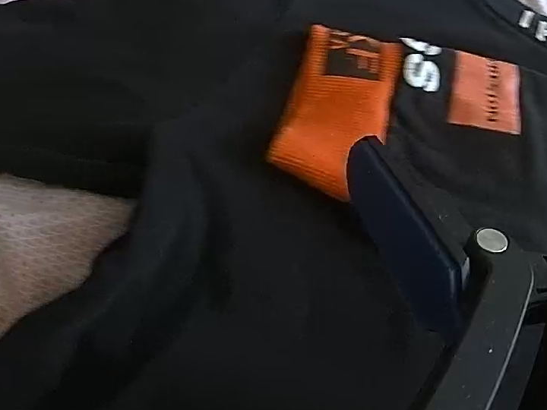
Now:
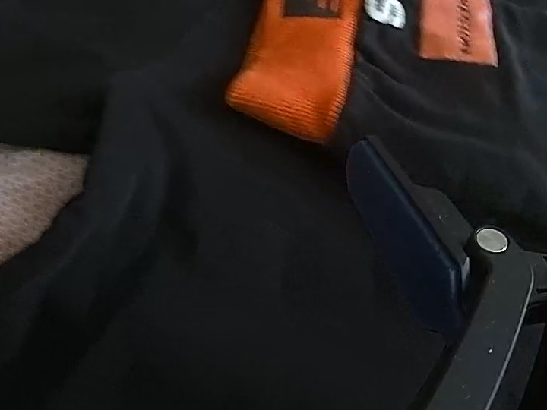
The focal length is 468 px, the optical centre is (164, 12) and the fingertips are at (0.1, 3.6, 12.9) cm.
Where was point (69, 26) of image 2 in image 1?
[108, 63]
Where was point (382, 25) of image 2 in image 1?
[417, 90]
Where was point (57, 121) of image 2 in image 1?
[94, 161]
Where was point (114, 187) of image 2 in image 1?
[154, 237]
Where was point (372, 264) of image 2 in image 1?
[389, 317]
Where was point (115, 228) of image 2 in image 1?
[154, 275]
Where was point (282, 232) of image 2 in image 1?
[310, 285]
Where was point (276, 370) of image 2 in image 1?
[295, 407]
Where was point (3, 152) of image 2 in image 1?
[37, 189]
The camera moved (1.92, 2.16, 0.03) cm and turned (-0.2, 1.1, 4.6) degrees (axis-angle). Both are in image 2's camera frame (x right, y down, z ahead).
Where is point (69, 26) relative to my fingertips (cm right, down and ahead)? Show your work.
Match in image 1: (108, 63)
Lens distortion: small
Without the rotation = (108, 63) rotated by (0.2, -1.1, -4.6) degrees = (103, 66)
Disparity in y = 66 - 26 = 40 px
Pixels from centre = 66 - 12 = 54 px
Depth = (focal length × move down - pixels from centre × move ahead) / disparity = (468 × 2.16 - 54 × 0.03) / 40 = (1010.88 - 1.62) / 40 = 1009.26 / 40 = 25.2 cm
Right of the camera = (x - centre x) × depth / focal length = (69 - 164) × 25.2 / 468 = -5.1 cm
Down from the camera = (y - centre y) × depth / focal length = (26 - 12) × 25.2 / 468 = 0.8 cm
Offset = (right, down, depth) - fingertips = (-5.1, 0.8, 25.2) - (0.1, 3.6, 12.9) = (-5.2, -2.8, 12.3) cm
Would the fingertips close on that exact spot? no
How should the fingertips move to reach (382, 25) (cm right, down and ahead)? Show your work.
Match in image 1: (417, 90)
Lens distortion: too large to triangulate
Estimated depth ≈ 21.1 cm
Right of the camera ≈ 10.7 cm
Down from the camera ≈ 0.6 cm
Offset = (right, down, depth) - fingertips = (10.7, 0.6, 21.1) - (0.1, 3.6, 12.9) = (10.6, -3.0, 8.2) cm
Would the fingertips close on that exact spot? no
